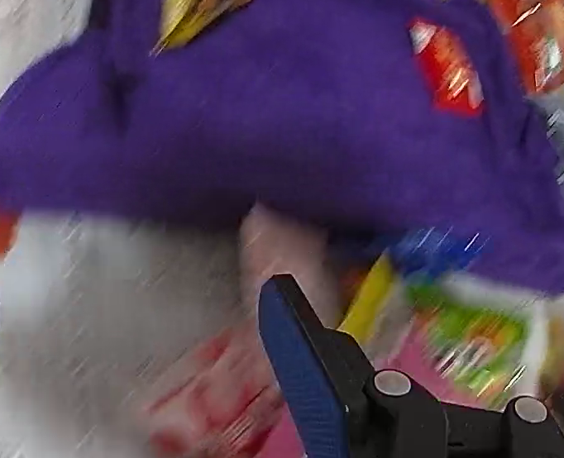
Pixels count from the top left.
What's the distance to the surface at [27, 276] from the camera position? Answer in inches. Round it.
About 6 in from the camera.
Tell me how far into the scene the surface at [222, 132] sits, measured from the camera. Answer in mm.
The camera is 235 mm from the surface at [222, 132].
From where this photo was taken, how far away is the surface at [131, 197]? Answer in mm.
The depth is 176 mm.
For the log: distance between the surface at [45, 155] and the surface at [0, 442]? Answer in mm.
100 mm
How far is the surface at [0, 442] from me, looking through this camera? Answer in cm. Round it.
About 14 cm.
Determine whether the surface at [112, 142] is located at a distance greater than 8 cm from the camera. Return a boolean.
true
